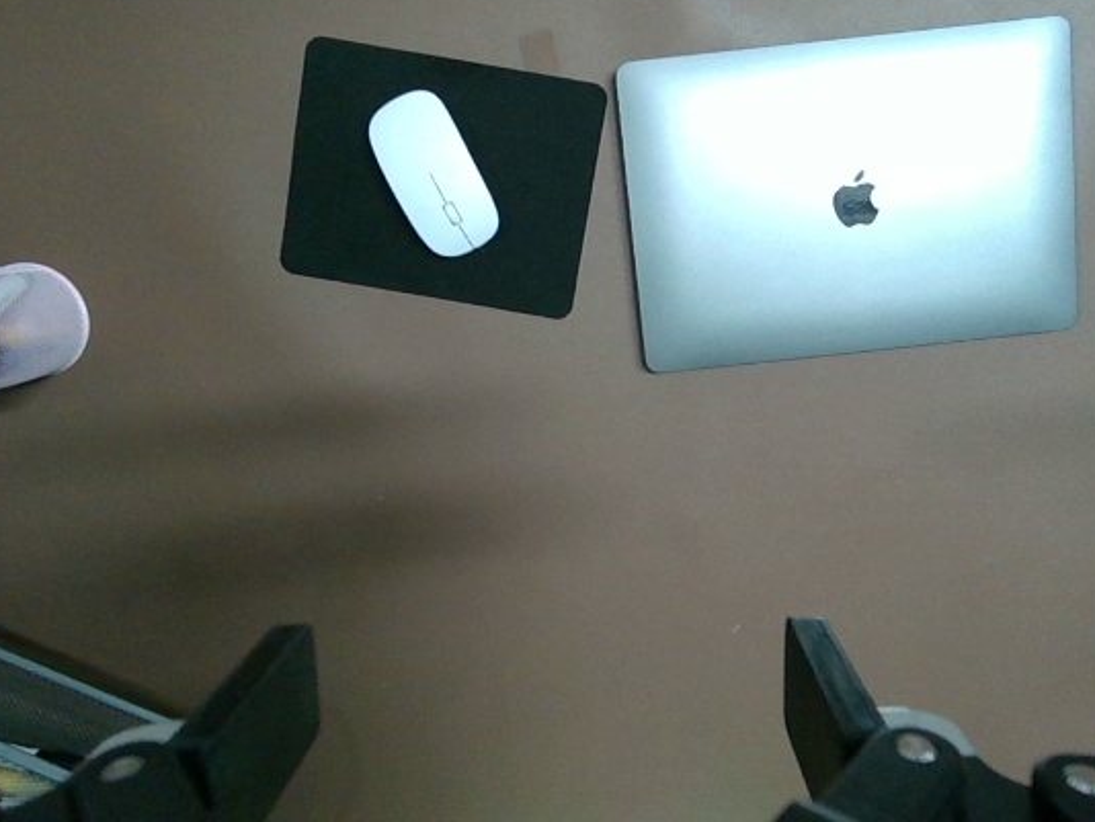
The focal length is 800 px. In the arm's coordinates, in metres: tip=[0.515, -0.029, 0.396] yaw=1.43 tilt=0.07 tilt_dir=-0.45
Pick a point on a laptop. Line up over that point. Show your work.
Laptop: at (841, 195)
Spot straight below the gripper: (603, 338)
Error right in the image ≈ 0.163 m
Error up in the image ≈ 0.095 m
Image right, in the arm's axes = (cos(yaw), sin(yaw)) = (cos(1.43), sin(1.43)) = (0.140, 0.990)
Image up, in the arm's axes = (-sin(yaw), cos(yaw)) = (-0.990, 0.140)
Move = error right × image right + error up × image up = 0.163 × (0.140, 0.990) + 0.095 × (-0.990, 0.140) = (-0.071, 0.175) m
Target = tip + move = (0.515, -0.029) + (-0.071, 0.175) = (0.444, 0.146) m
Distance to move = √((-0.071)² + 0.175²) = 0.189 m
Lined up already (within 0.02 m)? 0.189 ≥ 0.02, so no
